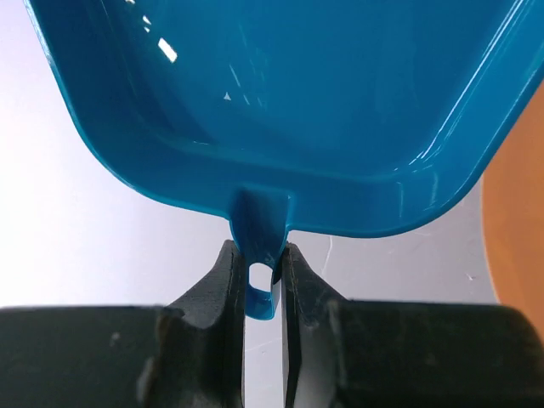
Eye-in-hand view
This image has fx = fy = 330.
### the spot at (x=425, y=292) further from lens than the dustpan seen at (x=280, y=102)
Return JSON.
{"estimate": true}

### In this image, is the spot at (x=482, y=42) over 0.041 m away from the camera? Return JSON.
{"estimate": true}

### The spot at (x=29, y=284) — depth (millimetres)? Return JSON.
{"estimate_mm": 332}

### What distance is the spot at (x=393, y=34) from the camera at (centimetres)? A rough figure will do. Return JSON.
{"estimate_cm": 9}

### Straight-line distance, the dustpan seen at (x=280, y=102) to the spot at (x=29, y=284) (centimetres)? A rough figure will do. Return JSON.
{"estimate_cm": 35}

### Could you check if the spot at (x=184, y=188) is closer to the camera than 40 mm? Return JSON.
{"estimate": false}

